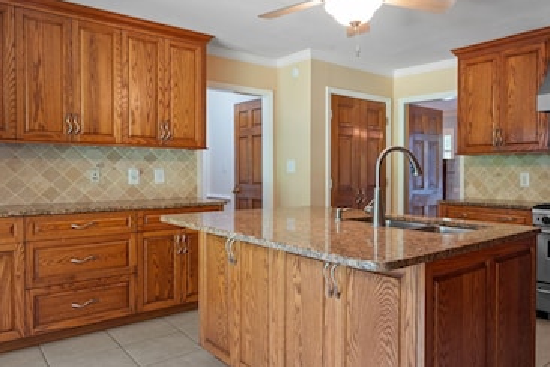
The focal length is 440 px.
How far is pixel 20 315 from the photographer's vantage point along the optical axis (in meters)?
3.16

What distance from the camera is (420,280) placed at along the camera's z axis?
1.47 m

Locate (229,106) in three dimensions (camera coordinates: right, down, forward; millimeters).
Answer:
(-636, -1151, 6587)

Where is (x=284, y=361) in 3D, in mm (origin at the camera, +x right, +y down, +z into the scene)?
(61, 851, 2157)

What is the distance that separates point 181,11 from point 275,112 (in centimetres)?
172

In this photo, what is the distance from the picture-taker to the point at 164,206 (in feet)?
11.8

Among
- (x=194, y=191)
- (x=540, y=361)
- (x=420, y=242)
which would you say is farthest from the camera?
(x=194, y=191)

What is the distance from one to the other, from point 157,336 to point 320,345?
5.93ft

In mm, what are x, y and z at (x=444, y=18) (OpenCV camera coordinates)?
(1371, -1333, 3339)

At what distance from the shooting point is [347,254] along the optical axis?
1432 mm

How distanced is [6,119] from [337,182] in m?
2.97

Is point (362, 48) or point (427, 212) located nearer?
point (362, 48)

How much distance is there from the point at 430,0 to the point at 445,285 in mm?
1498

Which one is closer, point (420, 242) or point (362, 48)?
point (420, 242)

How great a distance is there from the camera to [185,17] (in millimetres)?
3608

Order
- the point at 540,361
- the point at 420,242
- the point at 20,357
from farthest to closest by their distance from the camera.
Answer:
the point at 20,357, the point at 540,361, the point at 420,242

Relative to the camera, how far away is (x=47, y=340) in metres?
3.31

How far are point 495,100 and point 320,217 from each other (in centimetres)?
234

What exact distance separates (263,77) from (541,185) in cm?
304

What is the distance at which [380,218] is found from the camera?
7.31 ft

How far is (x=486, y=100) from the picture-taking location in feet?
12.6

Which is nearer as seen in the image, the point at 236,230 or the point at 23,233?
the point at 236,230

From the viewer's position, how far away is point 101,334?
3441mm
